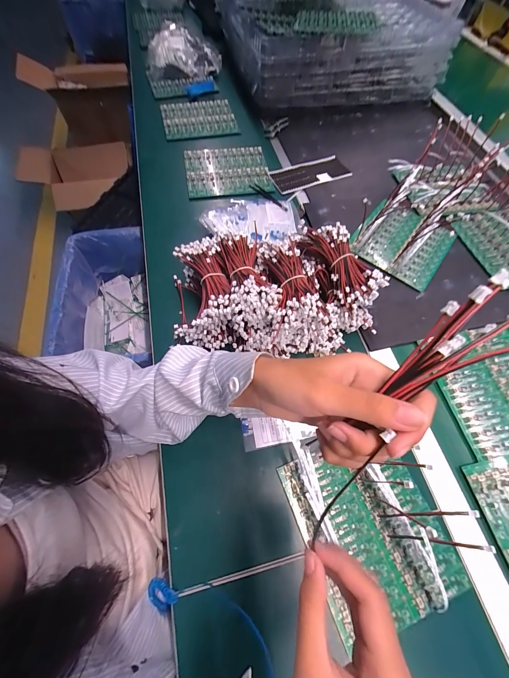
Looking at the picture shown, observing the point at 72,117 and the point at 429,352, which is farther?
the point at 72,117

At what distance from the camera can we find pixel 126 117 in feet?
4.090

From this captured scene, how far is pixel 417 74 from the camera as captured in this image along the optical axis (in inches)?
28.57

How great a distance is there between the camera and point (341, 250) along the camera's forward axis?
1.453 feet

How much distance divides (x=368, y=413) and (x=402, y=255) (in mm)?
467

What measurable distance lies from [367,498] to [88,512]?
37.9cm

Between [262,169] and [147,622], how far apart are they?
85.7 centimetres

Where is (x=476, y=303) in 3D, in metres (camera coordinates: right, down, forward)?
(0.107, -0.017, 0.127)

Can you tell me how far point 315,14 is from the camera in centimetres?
68.1

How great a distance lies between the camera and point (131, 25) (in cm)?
108.6

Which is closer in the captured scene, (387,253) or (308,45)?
(387,253)

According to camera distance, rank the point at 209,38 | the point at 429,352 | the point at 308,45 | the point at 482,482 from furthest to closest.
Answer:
the point at 209,38
the point at 308,45
the point at 482,482
the point at 429,352

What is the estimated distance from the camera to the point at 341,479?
35.9 centimetres

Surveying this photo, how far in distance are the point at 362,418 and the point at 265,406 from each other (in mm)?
78

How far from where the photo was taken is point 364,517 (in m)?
0.337

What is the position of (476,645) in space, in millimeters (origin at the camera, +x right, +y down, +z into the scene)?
(258, 357, 307)

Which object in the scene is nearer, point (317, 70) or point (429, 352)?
point (429, 352)

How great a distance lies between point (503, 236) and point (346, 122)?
528 mm

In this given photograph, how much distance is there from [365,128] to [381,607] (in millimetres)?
996

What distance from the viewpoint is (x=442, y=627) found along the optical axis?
0.318m

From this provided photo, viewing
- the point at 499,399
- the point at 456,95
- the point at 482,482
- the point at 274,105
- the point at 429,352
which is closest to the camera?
the point at 429,352

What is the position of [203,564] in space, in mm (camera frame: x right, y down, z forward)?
(-61, 270, 315)

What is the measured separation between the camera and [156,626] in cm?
35.5
